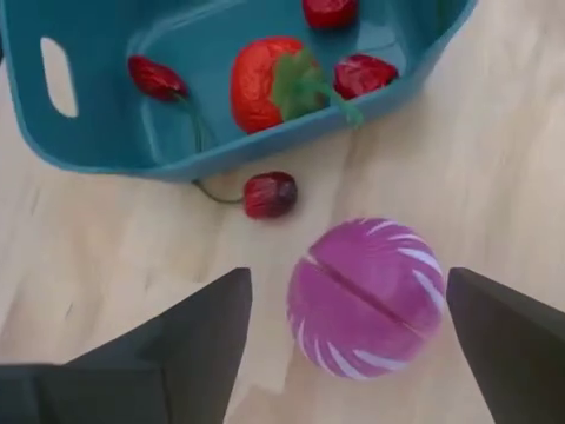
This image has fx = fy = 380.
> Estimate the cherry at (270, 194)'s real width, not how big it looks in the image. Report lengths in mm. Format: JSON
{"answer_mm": 22}
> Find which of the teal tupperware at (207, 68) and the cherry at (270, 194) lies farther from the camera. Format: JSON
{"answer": "teal tupperware"}
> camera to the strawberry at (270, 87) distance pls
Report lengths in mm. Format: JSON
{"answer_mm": 146}
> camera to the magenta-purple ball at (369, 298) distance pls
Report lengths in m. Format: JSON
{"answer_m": 0.113}
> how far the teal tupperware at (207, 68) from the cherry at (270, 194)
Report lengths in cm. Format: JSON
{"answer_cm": 7.6}
